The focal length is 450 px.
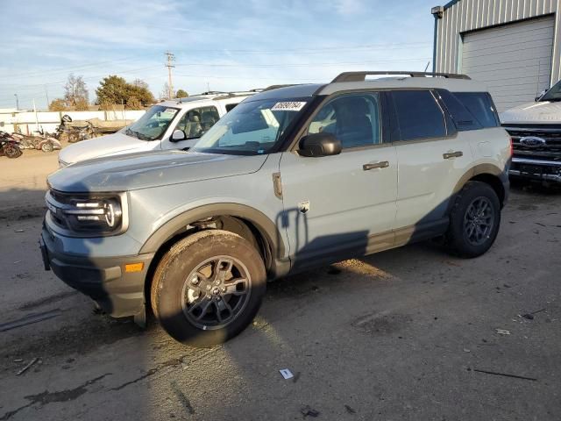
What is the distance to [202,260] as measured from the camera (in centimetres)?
321

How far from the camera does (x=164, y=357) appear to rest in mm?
3260

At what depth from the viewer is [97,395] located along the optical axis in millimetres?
2838

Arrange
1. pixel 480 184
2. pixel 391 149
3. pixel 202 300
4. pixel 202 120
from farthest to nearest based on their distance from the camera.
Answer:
pixel 202 120 → pixel 480 184 → pixel 391 149 → pixel 202 300

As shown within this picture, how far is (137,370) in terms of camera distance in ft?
10.2

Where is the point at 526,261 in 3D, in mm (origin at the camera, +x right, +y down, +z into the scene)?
(2691, 561, 4949)

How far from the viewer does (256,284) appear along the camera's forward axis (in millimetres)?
3482

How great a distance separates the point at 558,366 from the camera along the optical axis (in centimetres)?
297

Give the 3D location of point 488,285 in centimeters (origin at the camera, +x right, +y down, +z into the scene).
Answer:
(200, 72, 436)

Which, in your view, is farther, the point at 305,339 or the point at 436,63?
the point at 436,63

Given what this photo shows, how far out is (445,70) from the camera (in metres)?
16.7

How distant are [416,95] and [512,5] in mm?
12344

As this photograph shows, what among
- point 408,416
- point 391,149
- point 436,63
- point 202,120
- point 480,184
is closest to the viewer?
point 408,416

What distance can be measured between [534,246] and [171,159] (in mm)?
4439

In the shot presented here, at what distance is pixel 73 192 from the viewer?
120 inches

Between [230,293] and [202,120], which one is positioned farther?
[202,120]

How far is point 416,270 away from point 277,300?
5.38ft

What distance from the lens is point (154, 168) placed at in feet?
10.7

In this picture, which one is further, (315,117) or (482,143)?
(482,143)

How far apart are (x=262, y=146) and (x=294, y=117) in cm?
38

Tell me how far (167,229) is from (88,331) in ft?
4.31

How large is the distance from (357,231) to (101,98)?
5917 cm

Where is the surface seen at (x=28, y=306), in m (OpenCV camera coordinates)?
(-2.32, 0.89, 4.17)
